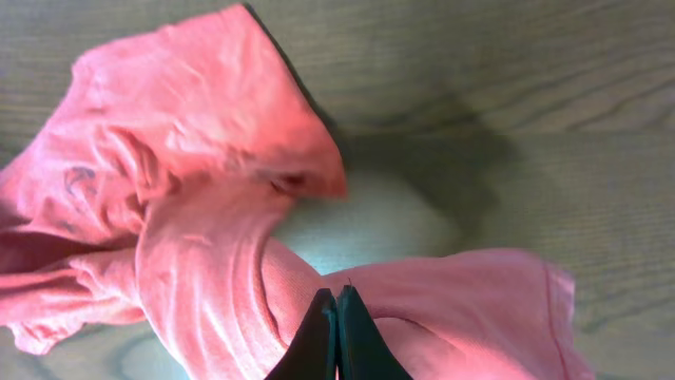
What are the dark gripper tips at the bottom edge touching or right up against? The pink fabric
depth of the cloth at (200, 158) 33.8 cm
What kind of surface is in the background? A wood-grain surface
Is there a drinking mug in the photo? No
how far away is the surface at (486, 223) from the camera in this shot 31.4 cm
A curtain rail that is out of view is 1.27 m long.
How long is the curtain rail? 1.27 m
